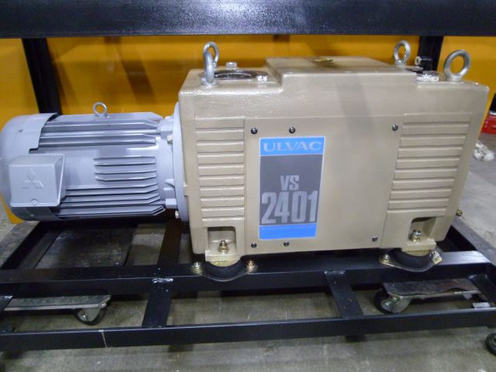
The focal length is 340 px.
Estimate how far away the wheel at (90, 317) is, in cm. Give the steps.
Endpoints: (74, 314), (105, 313)
True size ≈ 7.7 cm
Size in pixels = √((105 - 74)² + (314 - 313)²) = 31 px
Distance = focal length · true size / size in pixels = 340 · 7.7 / 31 = 84.5 cm
